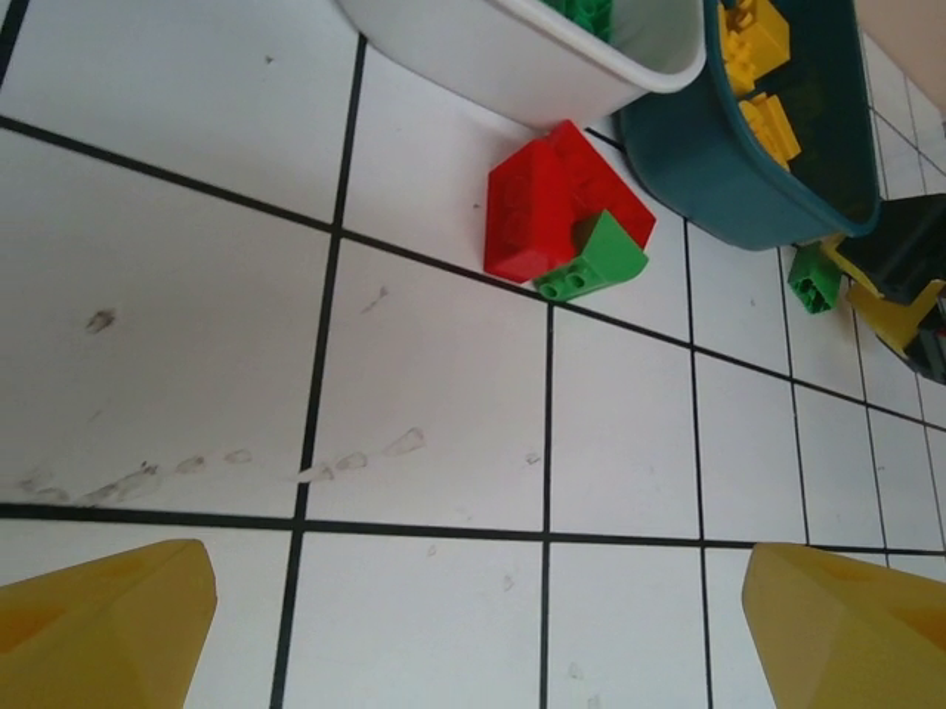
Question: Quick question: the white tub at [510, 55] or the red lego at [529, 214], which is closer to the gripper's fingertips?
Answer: the red lego

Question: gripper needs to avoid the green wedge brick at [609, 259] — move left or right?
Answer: left

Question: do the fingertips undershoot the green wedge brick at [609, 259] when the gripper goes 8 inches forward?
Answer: no

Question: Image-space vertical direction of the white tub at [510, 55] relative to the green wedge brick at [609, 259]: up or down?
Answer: up

